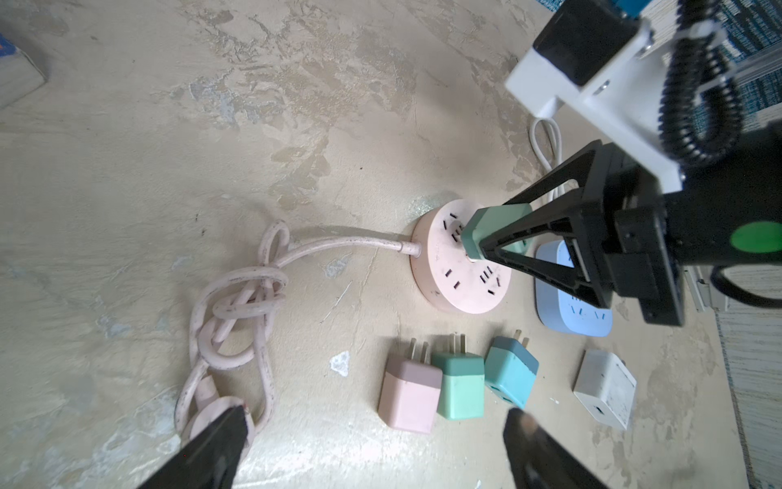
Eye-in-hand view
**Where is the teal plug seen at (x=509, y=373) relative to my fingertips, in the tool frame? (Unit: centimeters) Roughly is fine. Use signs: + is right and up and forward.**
[+13, -13, +11]

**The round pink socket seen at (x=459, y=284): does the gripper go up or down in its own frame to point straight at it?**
down

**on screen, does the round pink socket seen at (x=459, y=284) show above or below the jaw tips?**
Above.

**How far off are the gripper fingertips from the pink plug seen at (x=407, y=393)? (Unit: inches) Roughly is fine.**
5

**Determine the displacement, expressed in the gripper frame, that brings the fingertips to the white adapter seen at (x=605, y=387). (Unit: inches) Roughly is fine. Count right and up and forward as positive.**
[+10, -7, +5]

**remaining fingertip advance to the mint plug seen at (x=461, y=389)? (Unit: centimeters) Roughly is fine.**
9

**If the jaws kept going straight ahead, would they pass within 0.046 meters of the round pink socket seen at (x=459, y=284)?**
No.

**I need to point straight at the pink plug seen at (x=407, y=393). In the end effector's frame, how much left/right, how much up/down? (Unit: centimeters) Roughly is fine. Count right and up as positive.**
[+3, -10]

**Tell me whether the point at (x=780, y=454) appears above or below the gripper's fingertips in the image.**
Below.

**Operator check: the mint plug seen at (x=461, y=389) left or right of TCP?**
right

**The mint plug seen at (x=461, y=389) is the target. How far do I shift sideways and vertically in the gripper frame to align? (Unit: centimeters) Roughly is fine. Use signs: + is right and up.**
[+7, -12]

